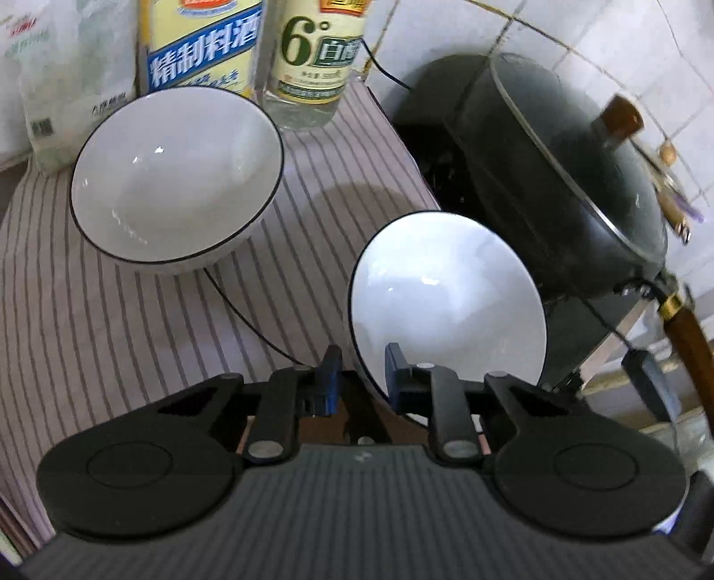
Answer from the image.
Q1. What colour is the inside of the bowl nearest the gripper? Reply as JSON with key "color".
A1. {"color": "white"}

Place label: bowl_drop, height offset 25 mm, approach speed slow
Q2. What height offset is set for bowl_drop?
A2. The height offset for bowl_drop is 25 mm.

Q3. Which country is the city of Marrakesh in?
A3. Morocco

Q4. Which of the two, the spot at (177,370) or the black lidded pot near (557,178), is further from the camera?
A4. the black lidded pot near (557,178)

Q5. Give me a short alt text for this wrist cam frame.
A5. A black gripper reaches over a kitchen counter with two dark-rimmed bowls on a striped surface.

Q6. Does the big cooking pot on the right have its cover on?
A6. Yes, the pot on the right is covered.

